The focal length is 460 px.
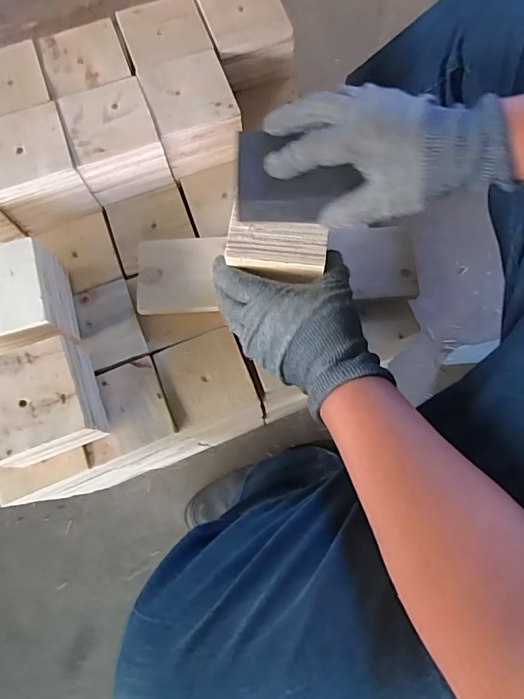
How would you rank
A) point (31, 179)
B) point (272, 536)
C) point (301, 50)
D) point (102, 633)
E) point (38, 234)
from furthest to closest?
point (301, 50) > point (102, 633) > point (38, 234) > point (31, 179) > point (272, 536)

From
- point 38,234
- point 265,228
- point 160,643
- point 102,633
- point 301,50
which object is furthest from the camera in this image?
point 301,50

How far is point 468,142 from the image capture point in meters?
0.320

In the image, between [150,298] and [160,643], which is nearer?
[160,643]

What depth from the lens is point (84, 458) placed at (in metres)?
0.478

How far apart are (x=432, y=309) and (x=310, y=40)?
68.5 centimetres

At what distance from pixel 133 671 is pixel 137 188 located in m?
0.459

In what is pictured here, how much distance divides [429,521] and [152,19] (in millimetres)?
580

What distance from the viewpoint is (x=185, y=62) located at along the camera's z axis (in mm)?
496

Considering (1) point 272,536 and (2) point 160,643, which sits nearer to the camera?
(2) point 160,643

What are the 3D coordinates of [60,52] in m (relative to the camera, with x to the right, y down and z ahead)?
(-0.226, -0.334, 0.501)

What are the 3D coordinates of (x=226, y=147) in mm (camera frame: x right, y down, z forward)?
(-41, -237, 526)

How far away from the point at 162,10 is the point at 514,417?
1.840 feet

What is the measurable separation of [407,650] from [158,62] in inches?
22.81

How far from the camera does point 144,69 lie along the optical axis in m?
0.495

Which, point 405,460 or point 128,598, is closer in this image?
point 405,460

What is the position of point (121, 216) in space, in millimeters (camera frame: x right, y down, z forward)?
(-168, -161, 545)

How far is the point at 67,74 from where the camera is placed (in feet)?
1.623

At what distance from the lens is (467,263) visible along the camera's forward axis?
0.848 metres

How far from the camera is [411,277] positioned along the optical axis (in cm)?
49.1

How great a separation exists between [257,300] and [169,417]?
165mm

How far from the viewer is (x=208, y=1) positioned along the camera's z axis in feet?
1.696

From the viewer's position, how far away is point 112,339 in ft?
1.654
